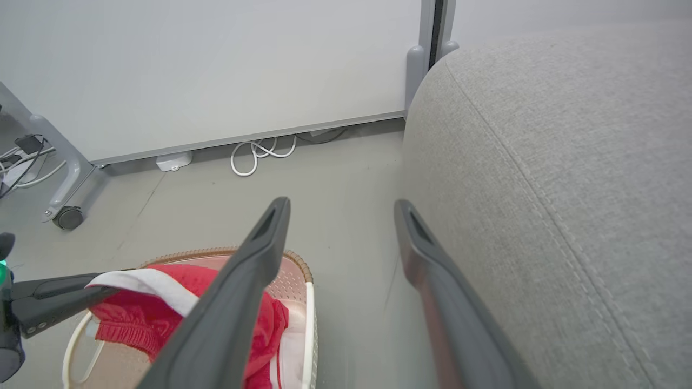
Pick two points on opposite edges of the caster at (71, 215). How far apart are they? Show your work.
Actual span ≈ 6.7 cm
Edge pixels: (60, 228), (79, 207)
Span in pixels = √((79 - 60)² + (228 - 207)²) = 28 px
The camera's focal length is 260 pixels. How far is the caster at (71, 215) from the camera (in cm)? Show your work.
Depth = focal length × actual span / span in pixels = 260 × 6.7 / 28 = 62.2 cm
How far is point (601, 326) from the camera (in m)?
0.120
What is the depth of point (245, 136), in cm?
73.2
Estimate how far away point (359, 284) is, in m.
0.493
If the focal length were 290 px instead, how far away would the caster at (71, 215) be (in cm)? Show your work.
Depth = focal length × actual span / span in pixels = 290 × 6.7 / 28 = 69.4 cm
